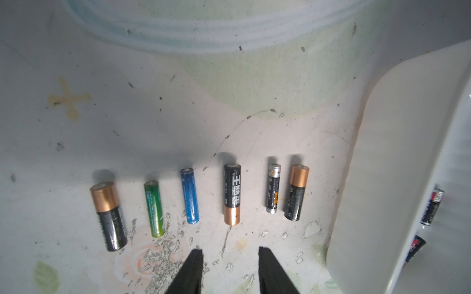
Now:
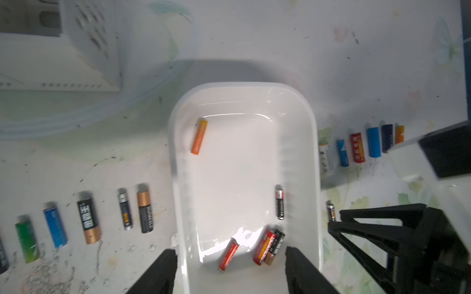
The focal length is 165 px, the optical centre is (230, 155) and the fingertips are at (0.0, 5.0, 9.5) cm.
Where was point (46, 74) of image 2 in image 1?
out of view
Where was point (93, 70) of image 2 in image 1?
out of view
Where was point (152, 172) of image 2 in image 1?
[312, 141]
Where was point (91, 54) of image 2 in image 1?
out of view
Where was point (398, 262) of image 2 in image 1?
out of view
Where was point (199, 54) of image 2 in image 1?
out of view
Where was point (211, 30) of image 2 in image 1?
out of view
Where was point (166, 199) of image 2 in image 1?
[316, 180]
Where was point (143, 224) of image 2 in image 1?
[293, 210]
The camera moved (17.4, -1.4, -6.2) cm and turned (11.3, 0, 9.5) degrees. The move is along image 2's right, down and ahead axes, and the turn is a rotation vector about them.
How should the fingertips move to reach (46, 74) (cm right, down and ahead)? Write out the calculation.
Same point in image 1: out of view, so can't triangulate
Depth by eye ≈ 15.3 cm
Right of the camera ≈ -17.0 cm
Down from the camera ≈ -7.1 cm
From the fingertips = (right, down, depth) - fingertips = (-17.0, -7.1, 15.3) - (0.0, 5.0, 9.5) = (-17.0, -12.1, 5.8) cm
Between the fingers? no
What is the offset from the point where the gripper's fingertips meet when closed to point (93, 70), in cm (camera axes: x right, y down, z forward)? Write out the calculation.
Same point in image 1: out of view, so can't triangulate
Depth by eye ≈ 15.5 cm
Right of the camera ≈ -12.9 cm
Down from the camera ≈ -7.5 cm
From the fingertips = (right, down, depth) - fingertips = (-12.9, -7.5, 15.5) - (0.0, 5.0, 9.5) = (-12.9, -12.5, 6.0) cm
Between the fingers? no
